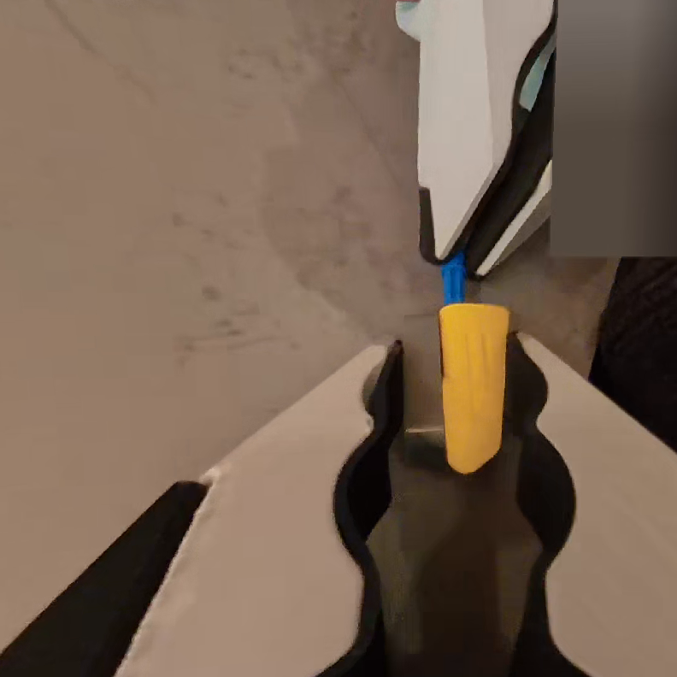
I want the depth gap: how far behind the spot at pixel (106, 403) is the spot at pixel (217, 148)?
Roughly 31 mm.
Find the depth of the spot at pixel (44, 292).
It's 153 mm away.
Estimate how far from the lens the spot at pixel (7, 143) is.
The camera is 166 mm from the spot at pixel (7, 143).
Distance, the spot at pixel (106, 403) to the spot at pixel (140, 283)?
That's roughly 27 mm.
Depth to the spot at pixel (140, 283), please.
About 158 mm from the camera.
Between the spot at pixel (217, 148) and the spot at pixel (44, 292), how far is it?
Looks like 52 mm.
